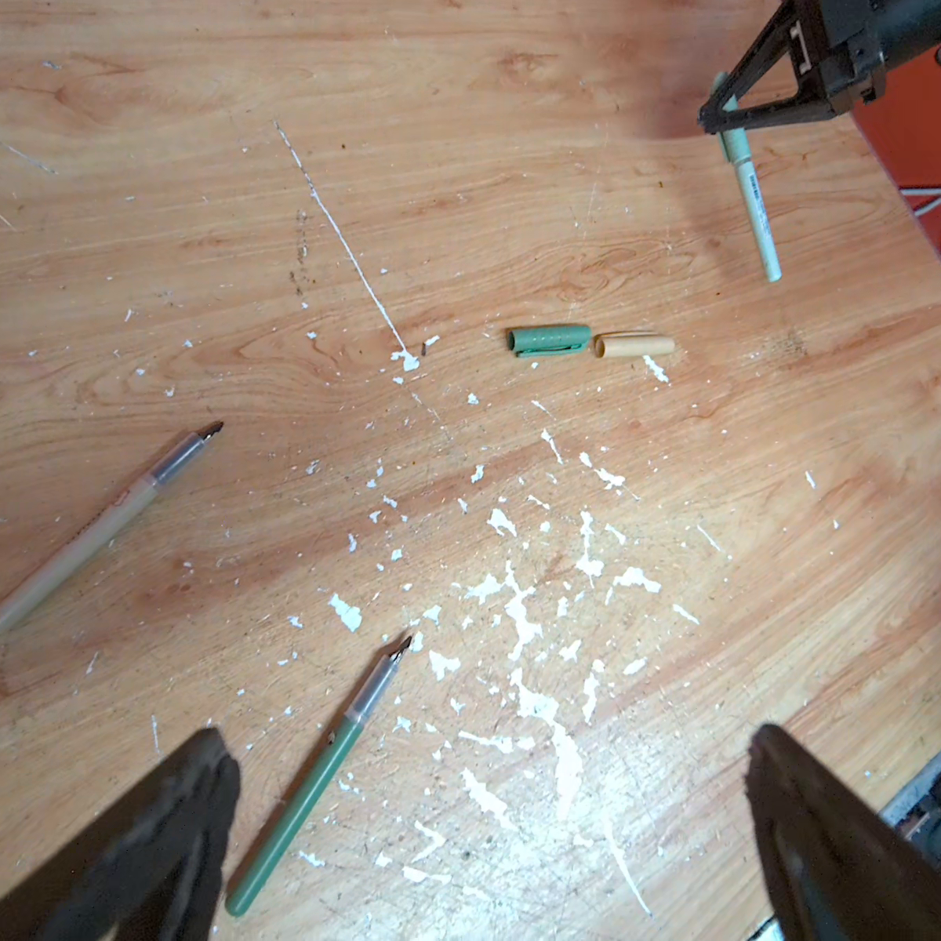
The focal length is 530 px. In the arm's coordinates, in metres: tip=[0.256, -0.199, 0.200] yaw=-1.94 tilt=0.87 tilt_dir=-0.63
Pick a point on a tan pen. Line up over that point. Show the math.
Tan pen: pixel (102, 528)
Spot straight below the gripper: (373, 700)
Error right in the picture ≈ -0.128 m
Error up in the picture ≈ 0.070 m
Picture right, in the arm's axes = (cos(yaw), sin(yaw)) = (cos(-1.94), sin(-1.94)) = (-0.361, -0.933)
Picture up, in the arm's axes = (-sin(yaw), cos(yaw)) = (0.933, -0.361)
Move = error right × picture right + error up × picture up = -0.128 × (-0.361, -0.933) + 0.070 × (0.933, -0.361) = (0.112, 0.094) m
Goal = tip + move = (0.256, -0.199) + (0.112, 0.094) = (0.368, -0.105) m
Length of the move = √(0.112² + 0.094²) = 0.146 m
Lined up already (within 0.02 m)? 0.146 ≥ 0.02, so no
